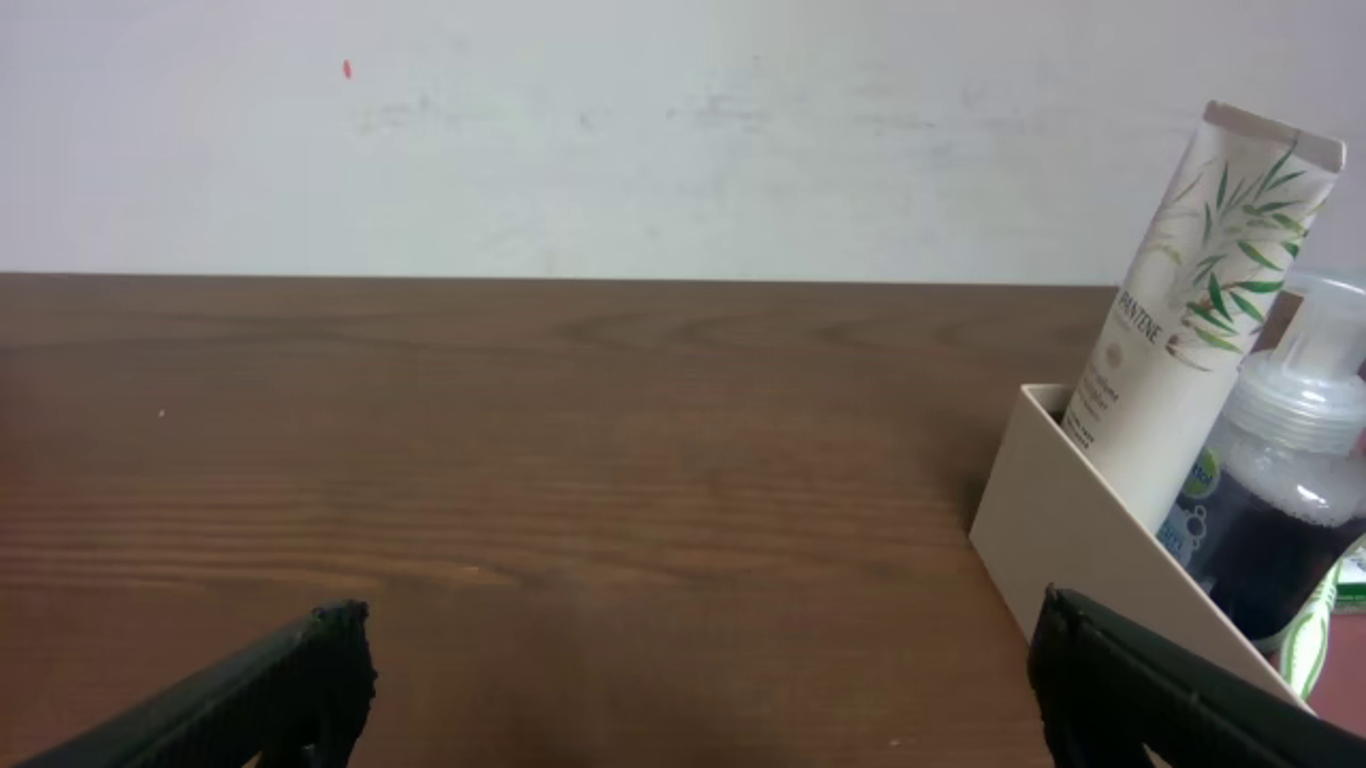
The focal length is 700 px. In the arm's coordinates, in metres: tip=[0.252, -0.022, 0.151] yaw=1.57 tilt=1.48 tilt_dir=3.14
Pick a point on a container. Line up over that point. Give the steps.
Container: at (1078, 523)
Spot straight below the gripper: below the picture
Error right in the picture ≈ 0.154 m
Error up in the picture ≈ 0.133 m
Picture right, in the arm's axes = (cos(yaw), sin(yaw)) = (cos(1.57), sin(1.57)) = (0.001, 1.000)
Picture up, in the arm's axes = (-sin(yaw), cos(yaw)) = (-1.000, 0.001)
Move = error right × picture right + error up × picture up = 0.154 × (0.001, 1.000) + 0.133 × (-1.000, 0.001) = (-0.133, 0.154) m
Goal = tip + move = (0.252, -0.022) + (-0.133, 0.154) = (0.119, 0.132) m
Distance to move = √((-0.133)² + 0.154²) = 0.203 m
Lined up before moving (within 0.02 m)? 0.203 ≥ 0.02, so no
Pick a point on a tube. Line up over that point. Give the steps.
Tube: at (1179, 299)
Spot straight below the gripper: below the picture
Error right in the picture ≈ 0.164 m
Error up in the picture ≈ 0.147 m
Picture right, in the arm's axes = (cos(yaw), sin(yaw)) = (cos(1.57), sin(1.57)) = (0.001, 1.000)
Picture up, in the arm's axes = (-sin(yaw), cos(yaw)) = (-1.000, 0.001)
Move = error right × picture right + error up × picture up = 0.164 × (0.001, 1.000) + 0.147 × (-1.000, 0.001) = (-0.147, 0.164) m
Goal = tip + move = (0.252, -0.022) + (-0.147, 0.164) = (0.105, 0.142) m
Distance to move = √((-0.147)² + 0.164²) = 0.220 m
Lined up before moving (within 0.02 m)? 0.220 ≥ 0.02, so no
